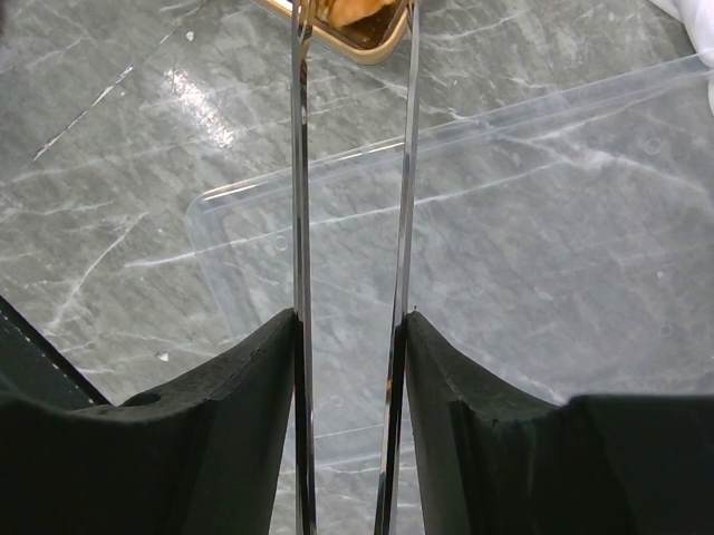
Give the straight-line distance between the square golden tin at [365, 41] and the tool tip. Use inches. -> 6.3 inches.
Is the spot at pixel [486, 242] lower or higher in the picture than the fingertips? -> Higher.
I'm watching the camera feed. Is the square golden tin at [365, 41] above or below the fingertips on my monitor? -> Above.
